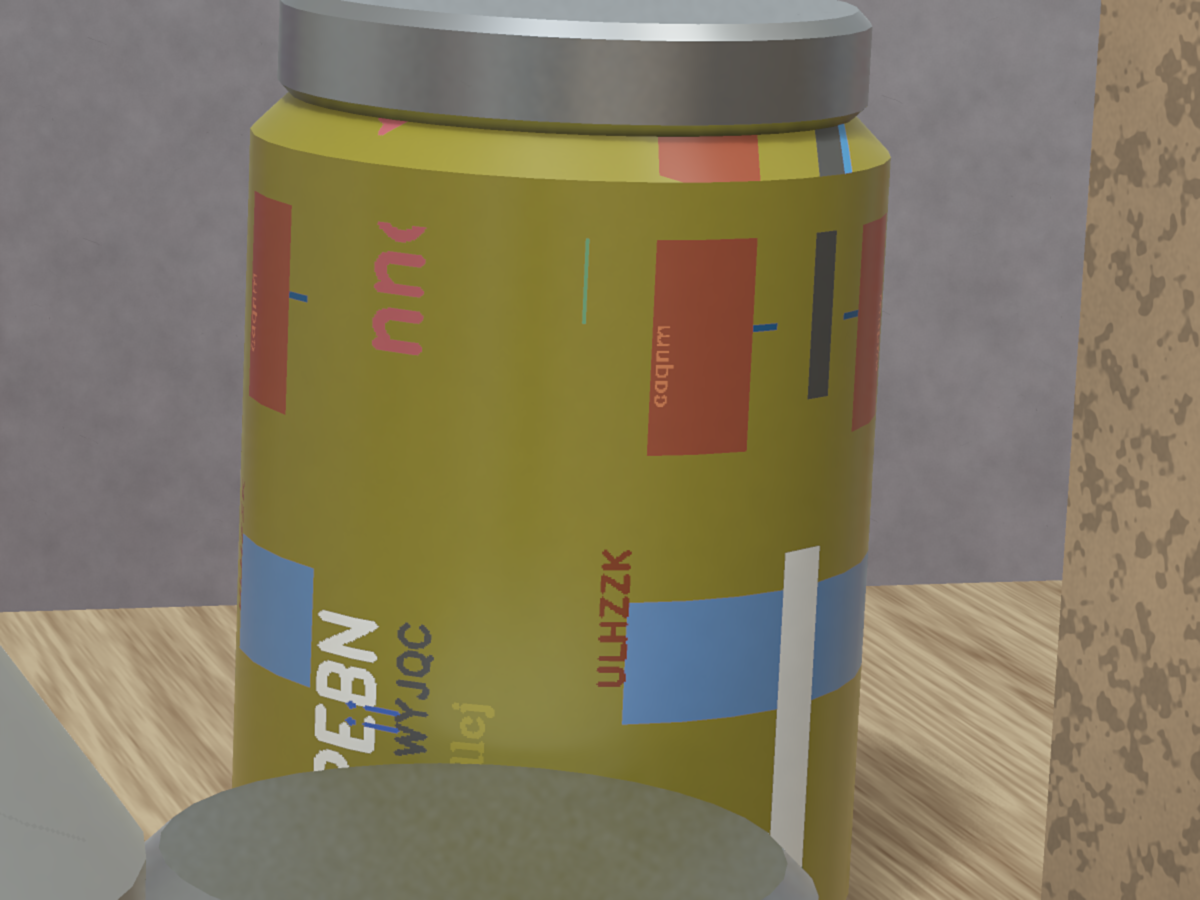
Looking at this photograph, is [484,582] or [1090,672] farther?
[484,582]

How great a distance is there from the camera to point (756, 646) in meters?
0.553

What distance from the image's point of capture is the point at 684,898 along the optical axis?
0.487 m

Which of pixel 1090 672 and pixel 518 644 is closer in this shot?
pixel 1090 672

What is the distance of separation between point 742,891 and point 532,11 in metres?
0.125

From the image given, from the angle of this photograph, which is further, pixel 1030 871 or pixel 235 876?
pixel 1030 871

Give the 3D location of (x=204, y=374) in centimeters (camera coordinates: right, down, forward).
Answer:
(-37.3, -7.1, 387.1)

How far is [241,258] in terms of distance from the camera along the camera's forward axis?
12.600ft

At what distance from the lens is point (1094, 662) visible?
0.493 m

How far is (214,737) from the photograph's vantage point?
0.682 meters

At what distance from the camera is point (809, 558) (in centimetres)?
55.7

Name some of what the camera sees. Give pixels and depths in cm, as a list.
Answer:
- jar [565, 398]: 53.6 cm

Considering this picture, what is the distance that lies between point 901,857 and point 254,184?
0.152 metres

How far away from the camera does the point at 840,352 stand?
21.89 inches

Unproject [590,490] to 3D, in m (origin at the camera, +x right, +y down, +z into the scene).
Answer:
(-0.001, 0.005, 0.539)

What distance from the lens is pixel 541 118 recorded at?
0.533 meters

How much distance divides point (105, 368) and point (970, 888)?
130.97 inches
